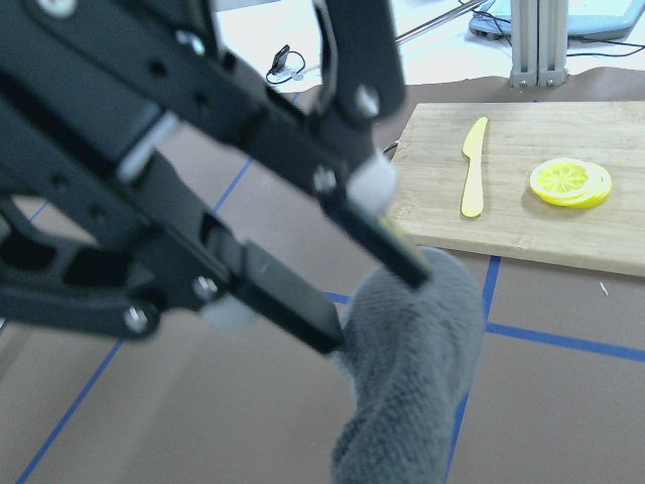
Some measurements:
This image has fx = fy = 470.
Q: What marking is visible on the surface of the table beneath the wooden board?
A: The table surface is marked with straight blue lines.
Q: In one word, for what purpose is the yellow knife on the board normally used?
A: Cutting
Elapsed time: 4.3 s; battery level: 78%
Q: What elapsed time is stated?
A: The stated elapsed time is 4.3 s.
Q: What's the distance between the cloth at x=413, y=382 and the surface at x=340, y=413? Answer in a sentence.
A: The cloth at x=413, y=382 and the surface at x=340, y=413 sit about 11.3 inches from each other.
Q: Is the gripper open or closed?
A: Partly open
